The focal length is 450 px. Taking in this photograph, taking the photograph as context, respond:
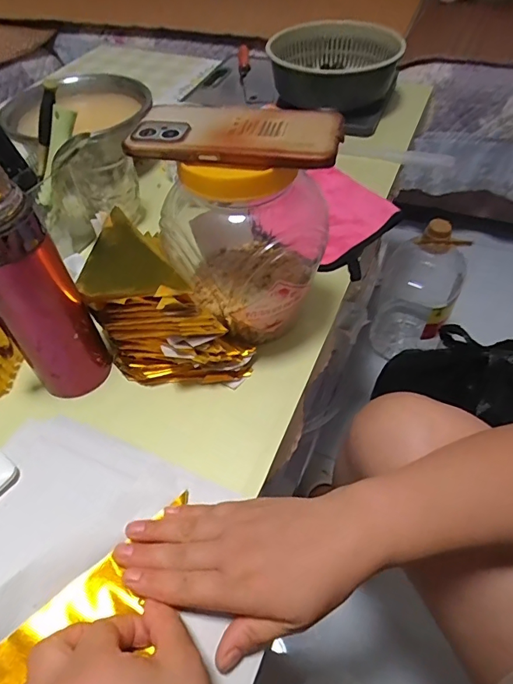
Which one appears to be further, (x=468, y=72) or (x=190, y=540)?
(x=468, y=72)

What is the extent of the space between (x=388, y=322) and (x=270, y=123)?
792 millimetres

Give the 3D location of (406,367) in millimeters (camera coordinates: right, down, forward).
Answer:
(266, 45, 800)

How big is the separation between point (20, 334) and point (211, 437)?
0.187m

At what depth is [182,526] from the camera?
324 mm

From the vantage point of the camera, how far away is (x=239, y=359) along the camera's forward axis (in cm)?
43.2

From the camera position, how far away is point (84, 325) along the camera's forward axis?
0.409 metres

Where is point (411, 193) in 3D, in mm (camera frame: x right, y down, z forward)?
(424, -407, 1237)

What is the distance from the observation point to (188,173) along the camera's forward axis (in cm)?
33.8

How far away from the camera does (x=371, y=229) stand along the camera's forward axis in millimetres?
555

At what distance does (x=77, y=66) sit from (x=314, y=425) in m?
0.940

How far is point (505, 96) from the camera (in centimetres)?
102.0

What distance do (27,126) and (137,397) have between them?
45.2 centimetres

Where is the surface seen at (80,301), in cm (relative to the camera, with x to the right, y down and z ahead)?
(-15.3, -3.5, 39.4)

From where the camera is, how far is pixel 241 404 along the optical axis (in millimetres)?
426

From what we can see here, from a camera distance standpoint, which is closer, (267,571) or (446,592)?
(267,571)

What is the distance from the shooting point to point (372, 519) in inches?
11.84

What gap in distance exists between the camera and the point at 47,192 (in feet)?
1.661

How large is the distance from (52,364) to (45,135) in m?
0.276

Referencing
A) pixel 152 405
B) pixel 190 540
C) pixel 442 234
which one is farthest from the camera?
pixel 442 234

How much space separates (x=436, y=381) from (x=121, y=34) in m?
1.301

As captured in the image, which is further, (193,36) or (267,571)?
(193,36)

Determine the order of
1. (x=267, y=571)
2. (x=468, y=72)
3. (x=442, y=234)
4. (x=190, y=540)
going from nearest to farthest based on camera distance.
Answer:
(x=267, y=571) < (x=190, y=540) < (x=442, y=234) < (x=468, y=72)
